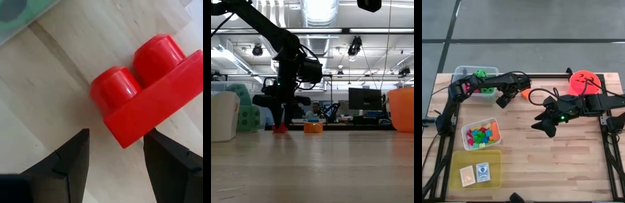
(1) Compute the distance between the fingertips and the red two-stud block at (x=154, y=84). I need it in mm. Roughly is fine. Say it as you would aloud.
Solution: thirty-eight millimetres
